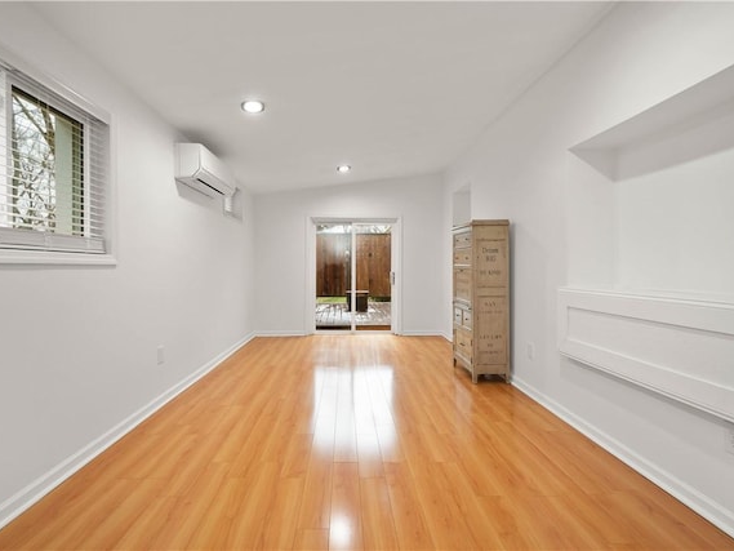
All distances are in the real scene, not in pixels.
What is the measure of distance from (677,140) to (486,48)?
121 cm

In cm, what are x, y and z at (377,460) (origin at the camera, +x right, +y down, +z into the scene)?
(5, 103, 194)

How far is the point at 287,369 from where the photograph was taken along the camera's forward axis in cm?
369

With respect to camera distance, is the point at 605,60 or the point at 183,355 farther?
the point at 183,355

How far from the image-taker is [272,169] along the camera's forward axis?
172 inches

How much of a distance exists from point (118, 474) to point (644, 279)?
317 cm

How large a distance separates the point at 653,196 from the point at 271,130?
2.92 metres

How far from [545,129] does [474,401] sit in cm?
221

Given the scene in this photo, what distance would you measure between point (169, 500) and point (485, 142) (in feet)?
13.3

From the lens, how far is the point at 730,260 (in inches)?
67.5

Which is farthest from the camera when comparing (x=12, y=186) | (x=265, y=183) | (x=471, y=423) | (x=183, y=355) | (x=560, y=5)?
(x=265, y=183)

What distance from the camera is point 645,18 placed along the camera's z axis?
1830mm

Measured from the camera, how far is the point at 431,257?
18.6ft

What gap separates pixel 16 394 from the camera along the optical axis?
4.81 ft

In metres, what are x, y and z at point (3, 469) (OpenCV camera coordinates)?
(-1.53, 0.81, 1.40)

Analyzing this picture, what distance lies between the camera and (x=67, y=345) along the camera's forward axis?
69.0 inches

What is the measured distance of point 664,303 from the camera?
1.71m

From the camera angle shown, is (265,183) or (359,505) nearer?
(359,505)

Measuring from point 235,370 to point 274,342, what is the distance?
56.6 inches

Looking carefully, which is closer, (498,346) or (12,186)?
(12,186)

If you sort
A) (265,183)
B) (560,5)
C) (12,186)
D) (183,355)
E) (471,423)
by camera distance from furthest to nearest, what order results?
(265,183), (183,355), (471,423), (560,5), (12,186)

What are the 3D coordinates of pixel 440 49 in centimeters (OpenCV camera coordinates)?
(46, -142, 222)

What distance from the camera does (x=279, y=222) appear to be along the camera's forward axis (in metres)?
5.58
